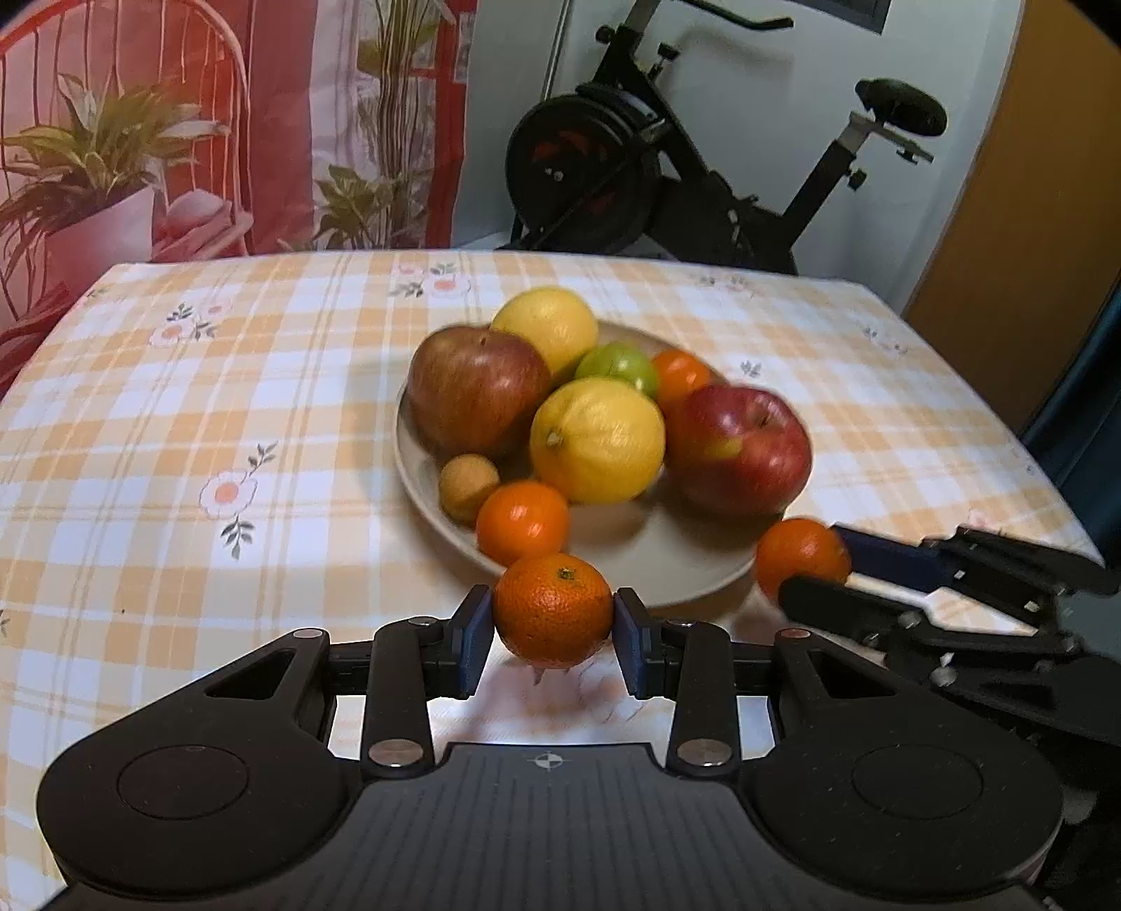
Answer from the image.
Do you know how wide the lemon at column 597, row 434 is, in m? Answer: 0.056 m
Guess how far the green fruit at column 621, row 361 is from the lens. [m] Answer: 0.255 m
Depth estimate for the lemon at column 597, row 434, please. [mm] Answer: 200 mm
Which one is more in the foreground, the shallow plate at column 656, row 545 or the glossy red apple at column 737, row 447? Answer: the glossy red apple
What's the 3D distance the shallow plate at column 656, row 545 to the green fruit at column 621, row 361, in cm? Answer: 9.1 cm
